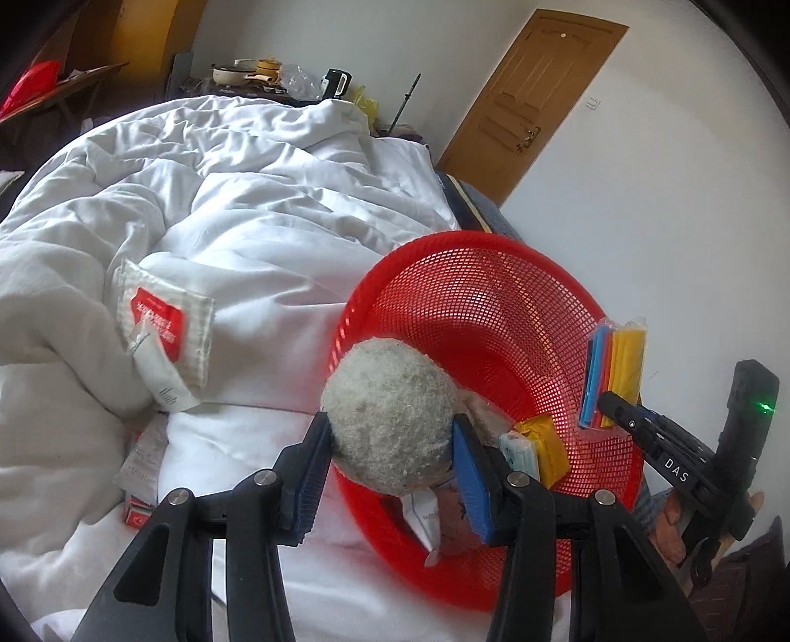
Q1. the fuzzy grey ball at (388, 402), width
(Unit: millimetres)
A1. roughly 46 millimetres

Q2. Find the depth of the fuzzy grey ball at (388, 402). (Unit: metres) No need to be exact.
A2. roughly 0.10 metres

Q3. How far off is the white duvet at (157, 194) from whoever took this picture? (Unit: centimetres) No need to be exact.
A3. roughly 36 centimetres

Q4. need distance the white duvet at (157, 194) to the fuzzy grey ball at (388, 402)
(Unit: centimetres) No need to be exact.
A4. roughly 55 centimetres

